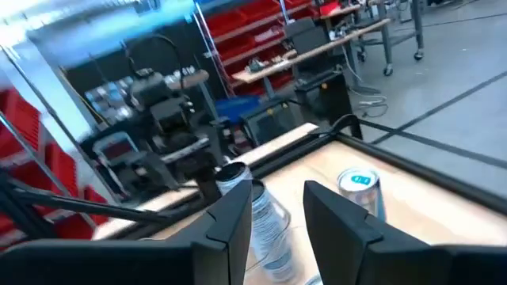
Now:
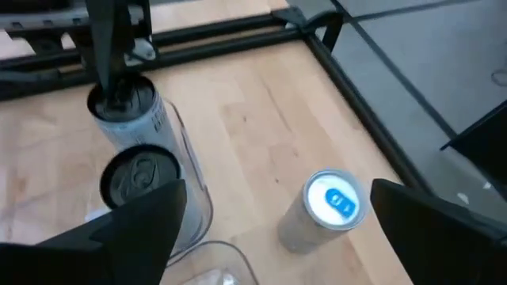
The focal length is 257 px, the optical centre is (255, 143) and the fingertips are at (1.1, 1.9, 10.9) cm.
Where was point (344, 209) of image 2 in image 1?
[364, 181]
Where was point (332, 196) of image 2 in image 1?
[355, 179]
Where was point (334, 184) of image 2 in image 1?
[355, 173]
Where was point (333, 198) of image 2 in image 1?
[355, 179]
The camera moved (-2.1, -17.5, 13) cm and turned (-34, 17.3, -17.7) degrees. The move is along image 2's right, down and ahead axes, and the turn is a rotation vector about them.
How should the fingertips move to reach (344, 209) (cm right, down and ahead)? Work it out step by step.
Match in image 1: (364, 181)
Lens distortion: small
With the camera's turn undone = (364, 181) rotated by (34, -17.3, 17.7) degrees = (291, 45)
Shift in y = 45 - 209 = -164 px
Pixels from centre = 45 - 143 = -98 px
Depth = (focal length * move down - pixels from centre * move ahead) / shift = (257 * (-17.5) - (-98) * 13) / (-164) = (-4497.5 - (-1274)) / (-164) = -3223.5 / (-164) = 19.7 cm
Right of the camera = (x - centre x) * depth / focal length = (344 - 255) * 19.7 / 257 = 6.8 cm
Down from the camera = (y - centre y) * depth / focal length = (209 - 143) * 19.7 / 257 = 5.1 cm
From the fingertips = (right, down, depth) - fingertips = (6.8, 5.1, 19.7) - (1.1, 1.9, 10.9) = (5.7, 3.2, 8.8) cm
Between the fingers? no
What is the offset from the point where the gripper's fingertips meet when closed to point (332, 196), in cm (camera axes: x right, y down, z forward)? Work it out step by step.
Match in image 1: (355, 179)
Lens distortion: small
With the camera's turn undone = (355, 179) rotated by (34, -17.3, 17.7) degrees = (285, 40)
Shift in y = 40 - 196 = -156 px
Pixels from centre = 40 - 143 = -103 px
Depth = (focal length * move down - pixels from centre * move ahead) / shift = (257 * (-17.5) - (-103) * 13) / (-156) = (-4497.5 - (-1339)) / (-156) = -3158.5 / (-156) = 20.2 cm
Right of the camera = (x - centre x) * depth / focal length = (332 - 255) * 20.2 / 257 = 6.1 cm
Down from the camera = (y - centre y) * depth / focal length = (196 - 143) * 20.2 / 257 = 4.2 cm
From the fingertips = (right, down, depth) - fingertips = (6.1, 4.2, 20.2) - (1.1, 1.9, 10.9) = (5.0, 2.3, 9.3) cm
Between the fingers? no
